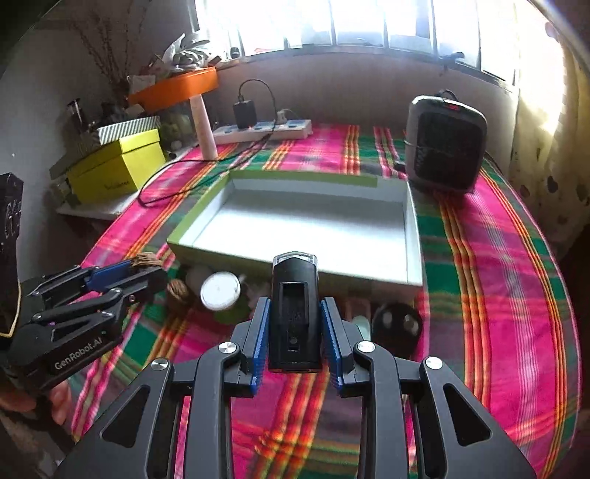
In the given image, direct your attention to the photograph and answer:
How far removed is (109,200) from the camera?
410 millimetres

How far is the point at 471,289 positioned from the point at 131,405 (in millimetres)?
257

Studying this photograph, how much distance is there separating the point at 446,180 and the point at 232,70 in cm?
65.8

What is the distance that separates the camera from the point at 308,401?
0.133 m

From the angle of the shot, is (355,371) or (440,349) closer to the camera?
(355,371)

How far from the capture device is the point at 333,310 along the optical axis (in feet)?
0.342

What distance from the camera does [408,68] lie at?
0.390 m

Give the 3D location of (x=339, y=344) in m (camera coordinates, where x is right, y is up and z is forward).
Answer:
(0.017, -0.037, 0.080)

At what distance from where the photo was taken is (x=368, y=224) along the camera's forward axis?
24.2 centimetres

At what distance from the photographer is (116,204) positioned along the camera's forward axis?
387mm

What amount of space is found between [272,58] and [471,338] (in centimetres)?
73.7

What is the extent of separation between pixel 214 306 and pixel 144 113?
660 millimetres

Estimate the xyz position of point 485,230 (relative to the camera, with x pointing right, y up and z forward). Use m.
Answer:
(0.250, 0.022, 0.216)

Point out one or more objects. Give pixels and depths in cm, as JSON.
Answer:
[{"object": "open box", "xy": [413, 236], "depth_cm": 18.8}]

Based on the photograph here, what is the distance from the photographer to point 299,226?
0.253 meters

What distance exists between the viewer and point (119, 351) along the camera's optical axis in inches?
6.45

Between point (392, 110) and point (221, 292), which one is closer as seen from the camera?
point (221, 292)

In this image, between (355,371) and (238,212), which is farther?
(238,212)
